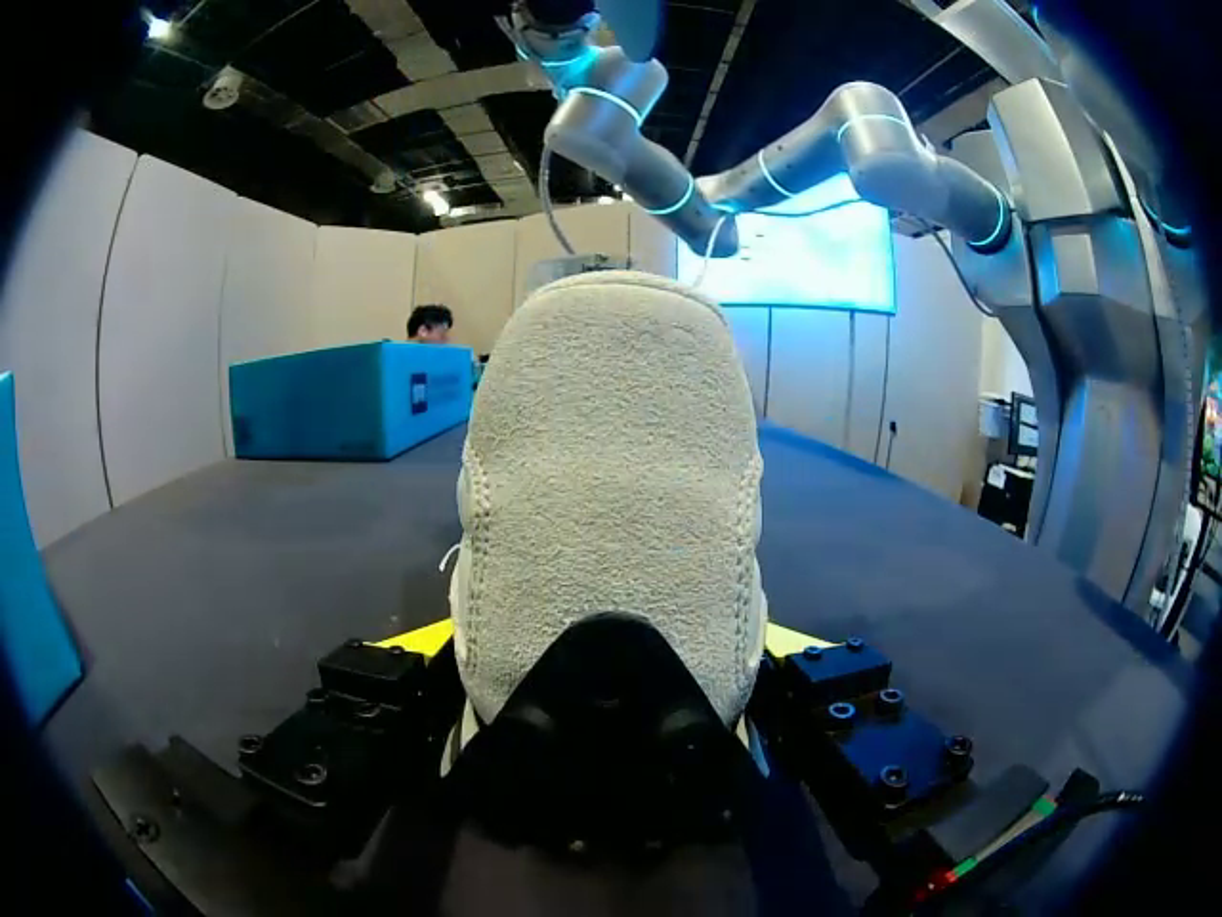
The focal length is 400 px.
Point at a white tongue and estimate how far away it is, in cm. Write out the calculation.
Position in the image: (608, 486)
Edges: (459, 494), (757, 497)
Size in the image = √((757 − 459)² + (497 − 494)²) = 298 px
Physical size ≈ 6.8 cm
Distance = focal length × physical size / size in the image = 400 × 6.8 / 298 = 9.1 cm
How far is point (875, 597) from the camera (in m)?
0.178
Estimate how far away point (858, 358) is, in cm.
201.3
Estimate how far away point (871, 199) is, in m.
0.356
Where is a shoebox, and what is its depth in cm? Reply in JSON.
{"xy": [358, 402], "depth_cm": 40.6}
